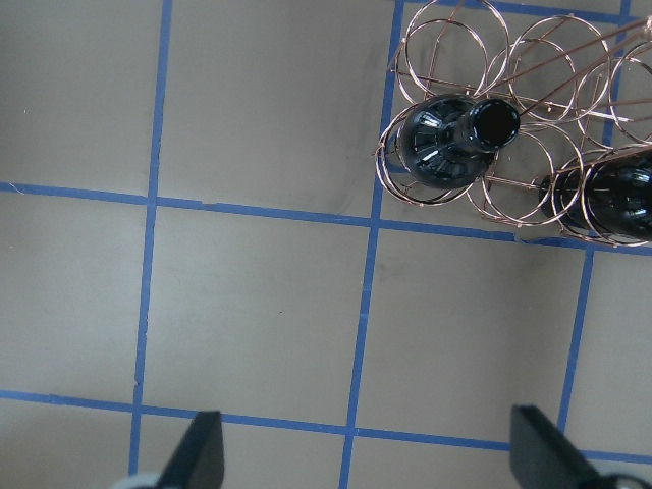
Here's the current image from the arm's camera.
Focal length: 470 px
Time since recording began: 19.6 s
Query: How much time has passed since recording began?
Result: 19.6 s
Query: How far is the spot at pixel [530, 276] from where the picture was taken?
Result: 51.8cm
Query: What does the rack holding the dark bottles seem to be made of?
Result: Metal wire
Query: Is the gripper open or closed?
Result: The gripper is open.
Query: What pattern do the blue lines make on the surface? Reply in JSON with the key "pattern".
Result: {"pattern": "grid"}
Query: Can you tell how far the basket @ [530, 62] is from the camera?
Result: 49.6cm
Query: Compared with the spot at pixel [610, 173], is the spot at pixel [265, 179] farther from the camera?
Result: yes
Query: If you measured straight from the basket @ [530, 62] to the spot at pixel [610, 173] with a ruler, what would you get?
Result: 17.9cm
